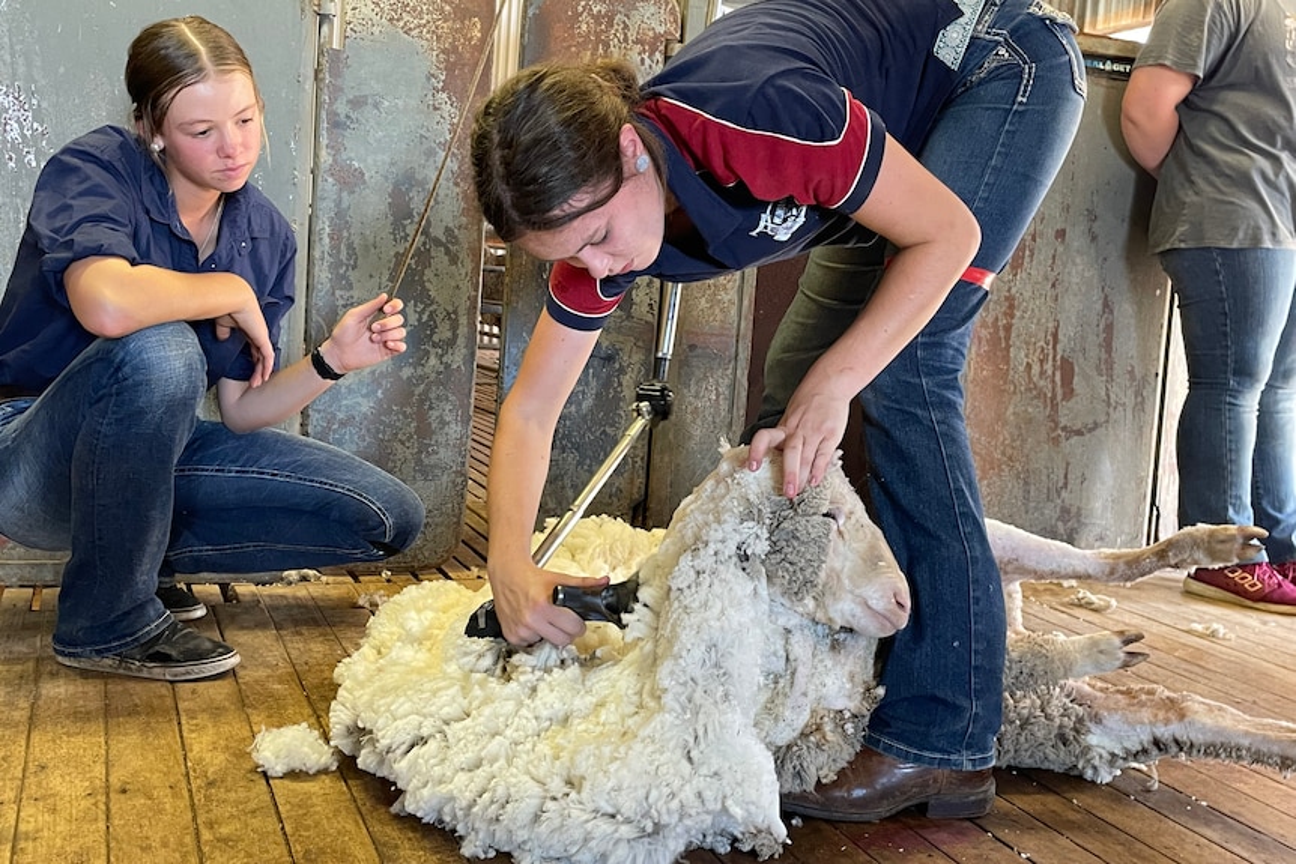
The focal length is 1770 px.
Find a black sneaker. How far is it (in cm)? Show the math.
Pixel: (164, 657)
Edges: (59, 661), (238, 652)
Apparent size = sqrt((238 - 59)^2 + (661 - 652)^2) = 179 px
Physical size ≈ 25.8 cm
Distance = focal length * physical size / apparent size = 1770 * 25.8 / 179 = 255.1 cm
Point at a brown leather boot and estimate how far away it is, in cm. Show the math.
Pixel: (895, 791)
Edges: (782, 797), (993, 788)
Apparent size = sqrt((993 - 782)^2 + (797 - 788)^2) = 211 px
Physical size ≈ 26.2 cm
Distance = focal length * physical size / apparent size = 1770 * 26.2 / 211 = 219.8 cm
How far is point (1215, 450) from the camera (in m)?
3.471
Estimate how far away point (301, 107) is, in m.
3.079
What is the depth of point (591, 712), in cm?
215.6
